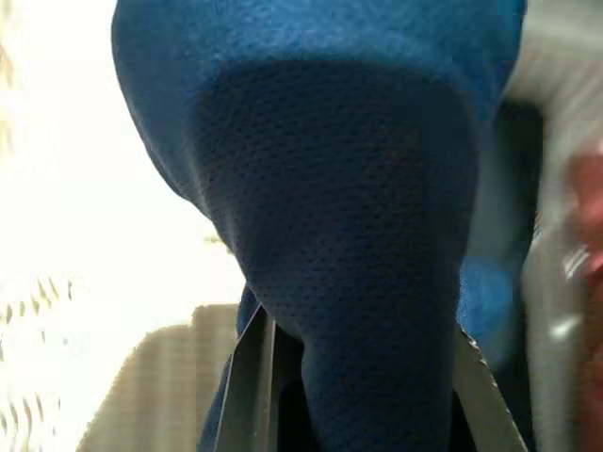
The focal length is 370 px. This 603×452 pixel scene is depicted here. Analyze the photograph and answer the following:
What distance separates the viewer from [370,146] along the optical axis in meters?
0.067

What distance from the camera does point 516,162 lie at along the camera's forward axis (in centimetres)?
21.5

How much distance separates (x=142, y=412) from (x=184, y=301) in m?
0.053

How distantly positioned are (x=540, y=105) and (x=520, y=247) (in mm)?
80

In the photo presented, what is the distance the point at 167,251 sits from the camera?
18.5 centimetres

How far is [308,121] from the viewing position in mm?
67

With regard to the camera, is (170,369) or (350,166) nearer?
(350,166)

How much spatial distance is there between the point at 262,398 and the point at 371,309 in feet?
0.095

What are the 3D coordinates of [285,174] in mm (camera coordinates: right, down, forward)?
(-3, -10, 68)

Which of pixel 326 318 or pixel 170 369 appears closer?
pixel 326 318

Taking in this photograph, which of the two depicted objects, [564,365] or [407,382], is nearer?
[407,382]

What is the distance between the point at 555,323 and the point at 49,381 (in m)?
0.264

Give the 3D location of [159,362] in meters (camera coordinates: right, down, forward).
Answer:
(-0.066, 0.063, 0.174)

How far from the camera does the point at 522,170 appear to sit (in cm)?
21.7

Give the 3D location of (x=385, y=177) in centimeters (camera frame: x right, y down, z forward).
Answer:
(1.6, -0.9, 6.6)

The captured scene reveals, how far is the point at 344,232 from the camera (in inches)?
2.60

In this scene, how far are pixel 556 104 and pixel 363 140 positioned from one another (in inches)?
7.46

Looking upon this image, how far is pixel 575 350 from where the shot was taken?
0.699ft

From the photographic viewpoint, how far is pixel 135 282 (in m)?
0.180

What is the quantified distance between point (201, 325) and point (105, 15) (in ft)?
0.473

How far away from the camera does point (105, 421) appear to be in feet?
0.540
